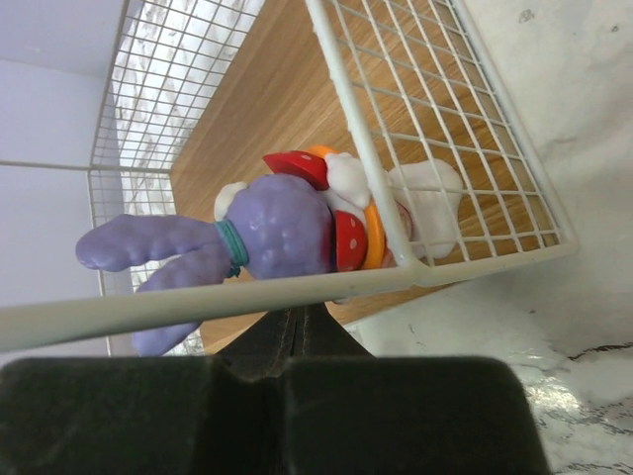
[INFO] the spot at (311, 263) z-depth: 11 cm
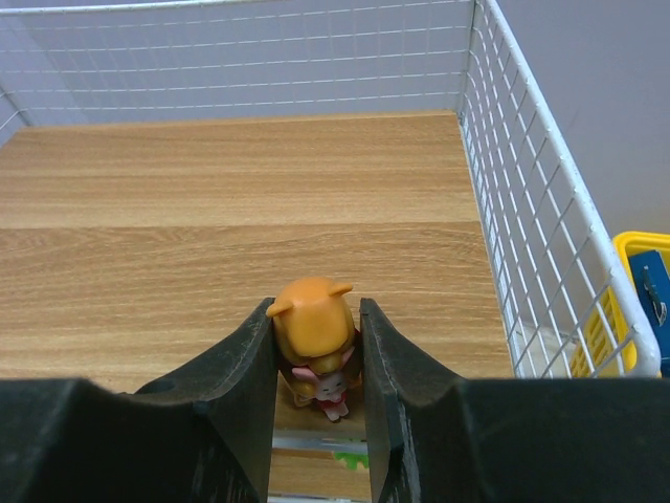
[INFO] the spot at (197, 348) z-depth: 16 cm
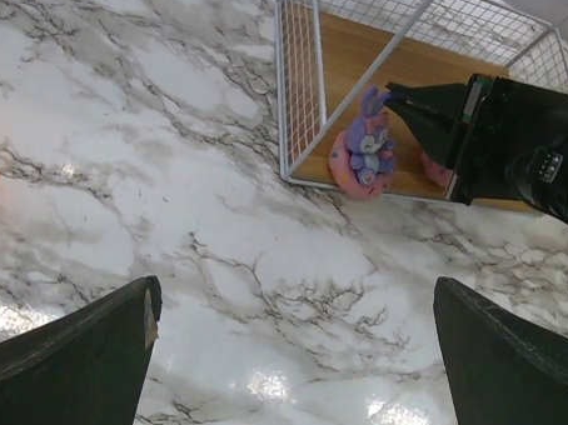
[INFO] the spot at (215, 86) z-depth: 43 cm
